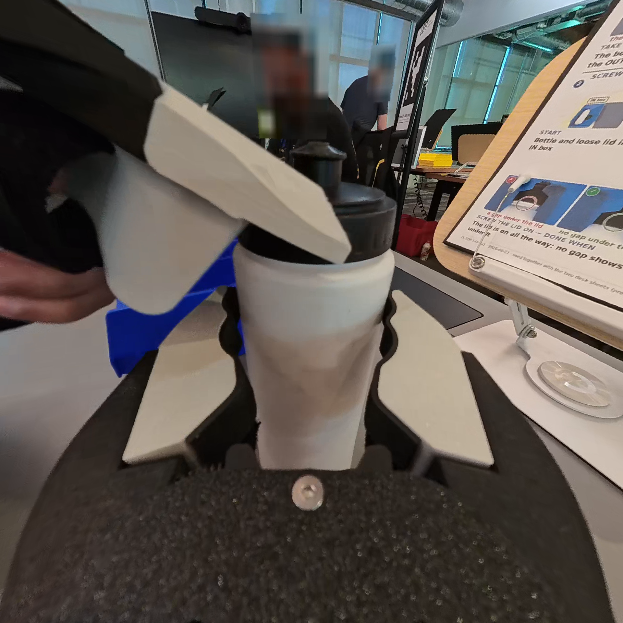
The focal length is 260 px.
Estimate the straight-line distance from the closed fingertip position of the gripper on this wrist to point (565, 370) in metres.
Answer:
0.34

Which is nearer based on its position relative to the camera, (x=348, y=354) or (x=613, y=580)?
(x=348, y=354)

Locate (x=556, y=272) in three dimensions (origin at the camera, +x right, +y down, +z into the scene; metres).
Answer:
(0.196, -0.031, 0.209)

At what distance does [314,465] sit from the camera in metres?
0.14

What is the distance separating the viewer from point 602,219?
199 millimetres

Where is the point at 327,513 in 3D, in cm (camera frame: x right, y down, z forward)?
(0.3, 3.6, 4.7)

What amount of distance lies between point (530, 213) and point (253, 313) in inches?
10.58

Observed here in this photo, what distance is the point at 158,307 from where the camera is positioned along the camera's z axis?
80mm

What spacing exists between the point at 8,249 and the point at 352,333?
10.2cm

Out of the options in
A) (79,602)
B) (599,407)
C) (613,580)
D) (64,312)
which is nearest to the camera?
(79,602)

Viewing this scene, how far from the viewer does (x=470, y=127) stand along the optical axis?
2.11 metres

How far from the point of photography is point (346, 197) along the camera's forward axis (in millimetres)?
90

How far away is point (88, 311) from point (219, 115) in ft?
12.79

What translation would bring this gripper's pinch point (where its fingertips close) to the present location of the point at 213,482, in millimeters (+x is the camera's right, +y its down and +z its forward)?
(-18, 43, -93)

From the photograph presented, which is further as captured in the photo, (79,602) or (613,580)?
(613,580)

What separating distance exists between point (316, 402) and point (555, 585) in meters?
0.09

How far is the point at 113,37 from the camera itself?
3.44 m

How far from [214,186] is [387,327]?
73mm

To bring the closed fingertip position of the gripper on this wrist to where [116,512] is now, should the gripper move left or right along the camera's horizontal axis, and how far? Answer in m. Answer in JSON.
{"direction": "left", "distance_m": 0.036}

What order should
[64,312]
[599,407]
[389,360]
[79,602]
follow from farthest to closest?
[599,407] > [64,312] > [389,360] > [79,602]

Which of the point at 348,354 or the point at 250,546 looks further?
the point at 348,354

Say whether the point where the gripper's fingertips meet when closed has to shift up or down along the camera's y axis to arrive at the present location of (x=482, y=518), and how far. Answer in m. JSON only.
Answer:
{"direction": "down", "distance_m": 0.047}

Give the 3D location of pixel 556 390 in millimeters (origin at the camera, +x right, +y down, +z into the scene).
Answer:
(262, 85, 279)

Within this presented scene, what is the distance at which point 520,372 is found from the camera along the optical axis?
30.8 cm

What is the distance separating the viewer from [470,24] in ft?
13.91

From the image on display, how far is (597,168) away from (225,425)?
1.051ft

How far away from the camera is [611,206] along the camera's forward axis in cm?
19.7
